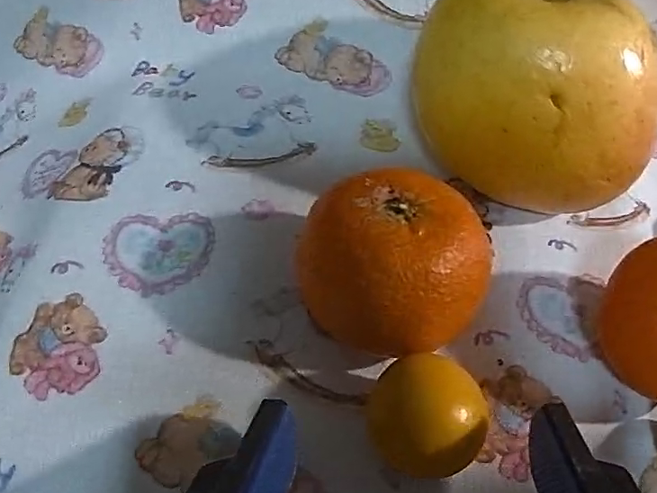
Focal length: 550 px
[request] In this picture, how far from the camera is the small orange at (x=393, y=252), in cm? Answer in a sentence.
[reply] Relative to the camera, the small orange at (x=393, y=252) sits at a depth of 12.5 cm.
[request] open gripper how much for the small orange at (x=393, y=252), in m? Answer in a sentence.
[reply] To grasp the small orange at (x=393, y=252), the gripper must open about 0.047 m.
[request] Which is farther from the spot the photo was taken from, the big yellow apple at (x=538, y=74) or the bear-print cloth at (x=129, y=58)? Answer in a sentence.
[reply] Between the bear-print cloth at (x=129, y=58) and the big yellow apple at (x=538, y=74), the one that lies farther from the camera is the bear-print cloth.
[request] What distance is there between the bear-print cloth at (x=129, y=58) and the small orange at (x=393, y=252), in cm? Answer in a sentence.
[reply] The distance from the bear-print cloth at (x=129, y=58) to the small orange at (x=393, y=252) is 17.2 cm.
